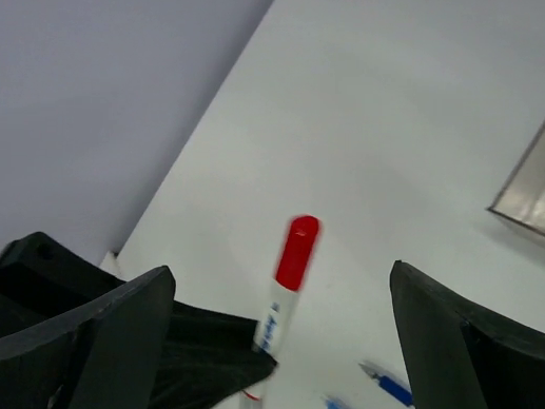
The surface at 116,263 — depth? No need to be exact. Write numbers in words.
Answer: seven hundred thirteen millimetres
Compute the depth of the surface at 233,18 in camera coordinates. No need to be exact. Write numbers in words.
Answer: six hundred twenty millimetres
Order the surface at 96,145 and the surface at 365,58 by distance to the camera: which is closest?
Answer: the surface at 365,58
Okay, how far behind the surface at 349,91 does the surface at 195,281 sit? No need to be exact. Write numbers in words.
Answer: ninety-six millimetres
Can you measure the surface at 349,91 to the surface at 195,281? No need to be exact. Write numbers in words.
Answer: three hundred five millimetres
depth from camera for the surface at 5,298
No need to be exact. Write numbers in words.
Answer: one hundred sixty-seven millimetres
